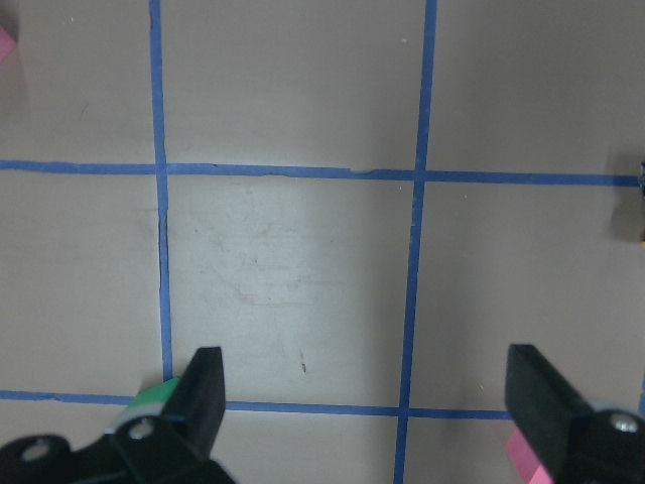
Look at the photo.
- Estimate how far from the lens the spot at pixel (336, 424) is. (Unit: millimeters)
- 468 mm
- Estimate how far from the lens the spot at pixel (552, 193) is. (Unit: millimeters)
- 432 mm
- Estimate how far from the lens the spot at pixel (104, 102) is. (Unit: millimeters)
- 429 mm
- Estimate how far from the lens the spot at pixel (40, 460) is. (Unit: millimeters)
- 87 mm
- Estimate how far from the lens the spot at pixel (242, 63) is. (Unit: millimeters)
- 421 mm
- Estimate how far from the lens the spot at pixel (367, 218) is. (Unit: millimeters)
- 438 mm
